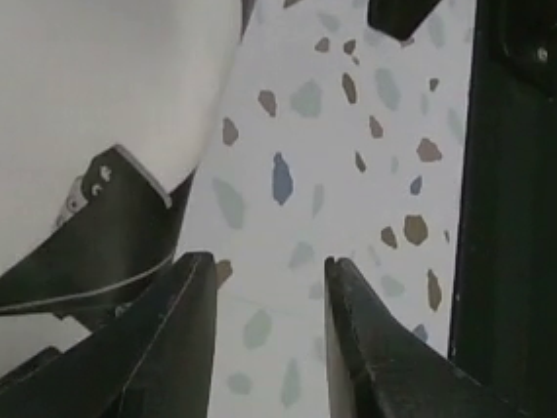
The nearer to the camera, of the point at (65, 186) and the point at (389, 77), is the point at (65, 186).
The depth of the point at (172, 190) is 0.20 m.
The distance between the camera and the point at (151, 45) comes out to 0.22 m.
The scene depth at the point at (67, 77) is 0.20 m.
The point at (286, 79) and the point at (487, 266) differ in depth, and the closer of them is the point at (286, 79).
